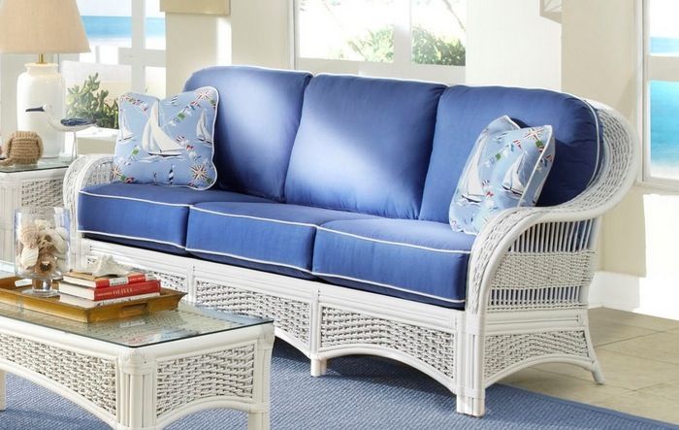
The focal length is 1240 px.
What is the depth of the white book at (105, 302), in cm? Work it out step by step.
Opposite edges: (59, 297), (159, 295)
Actual span ≈ 25.0 cm
Apparent span = √((159 - 59)² + (297 - 295)²) = 100 px
Depth = focal length · actual span / apparent span = 1240 · 25.0 / 100 = 310.0 cm
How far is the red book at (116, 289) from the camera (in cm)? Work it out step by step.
Opposite edges: (59, 291), (161, 289)
Actual span ≈ 25.3 cm
Apparent span = √((161 - 59)² + (291 - 289)²) = 102 px
Depth = focal length · actual span / apparent span = 1240 · 25.3 / 102 = 307.6 cm
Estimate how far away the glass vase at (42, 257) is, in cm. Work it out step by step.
Opposite edges: (43, 207), (43, 296)
Actual span ≈ 23.3 cm
Apparent span = 296 - 207 = 89 px
Depth = focal length · actual span / apparent span = 1240 · 23.3 / 89 = 324.6 cm
